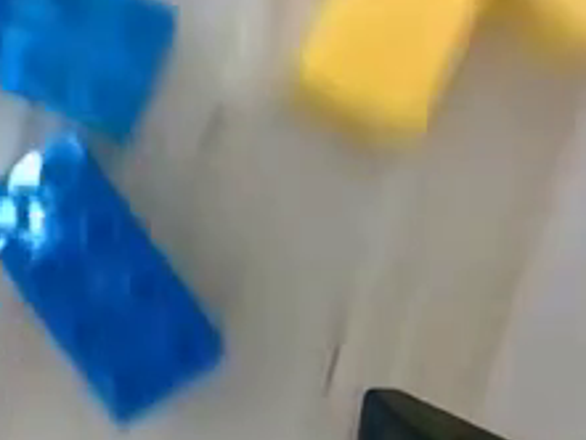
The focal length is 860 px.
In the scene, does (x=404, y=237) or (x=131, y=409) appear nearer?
(x=131, y=409)

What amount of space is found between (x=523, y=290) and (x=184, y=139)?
0.09 meters

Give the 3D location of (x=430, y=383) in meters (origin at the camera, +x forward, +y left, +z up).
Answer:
(0.231, -0.034, -0.042)

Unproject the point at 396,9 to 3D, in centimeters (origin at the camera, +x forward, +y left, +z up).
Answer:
(19.7, -2.1, 4.5)

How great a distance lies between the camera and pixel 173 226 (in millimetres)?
217

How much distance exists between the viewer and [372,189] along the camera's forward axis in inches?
8.95

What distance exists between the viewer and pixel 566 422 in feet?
0.78

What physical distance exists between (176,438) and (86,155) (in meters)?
0.08

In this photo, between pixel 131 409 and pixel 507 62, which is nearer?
pixel 131 409

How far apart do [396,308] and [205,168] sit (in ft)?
0.20

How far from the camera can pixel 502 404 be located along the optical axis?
9.25 inches

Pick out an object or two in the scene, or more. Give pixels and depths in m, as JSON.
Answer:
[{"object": "blue block", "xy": [102, 284], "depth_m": 0.194}]

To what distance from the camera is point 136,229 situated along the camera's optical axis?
19.6 cm

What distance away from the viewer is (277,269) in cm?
22.3

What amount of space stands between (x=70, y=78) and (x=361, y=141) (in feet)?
0.25

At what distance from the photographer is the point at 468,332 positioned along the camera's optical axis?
233 millimetres

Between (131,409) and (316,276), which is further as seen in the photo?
(316,276)

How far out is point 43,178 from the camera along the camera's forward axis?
0.19 m
